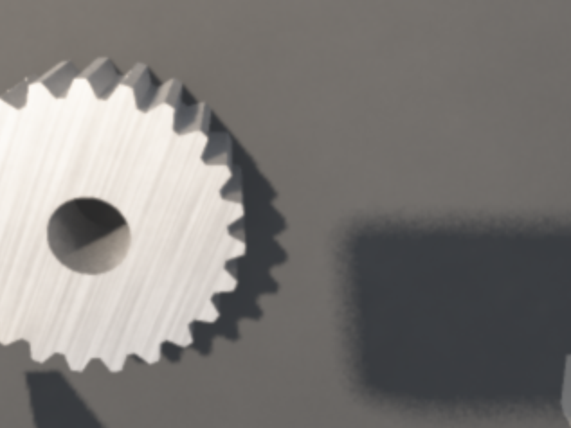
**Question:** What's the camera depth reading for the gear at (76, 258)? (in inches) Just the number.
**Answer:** 4.6

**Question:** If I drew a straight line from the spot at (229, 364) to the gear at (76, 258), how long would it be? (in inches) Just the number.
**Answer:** 1.6

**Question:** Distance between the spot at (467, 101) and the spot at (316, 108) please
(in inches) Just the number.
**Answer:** 1.0

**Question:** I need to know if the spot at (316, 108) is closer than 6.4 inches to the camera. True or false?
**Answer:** True

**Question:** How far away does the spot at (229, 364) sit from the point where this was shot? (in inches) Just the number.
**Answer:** 5.6

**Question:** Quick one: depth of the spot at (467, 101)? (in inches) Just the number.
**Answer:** 5.1

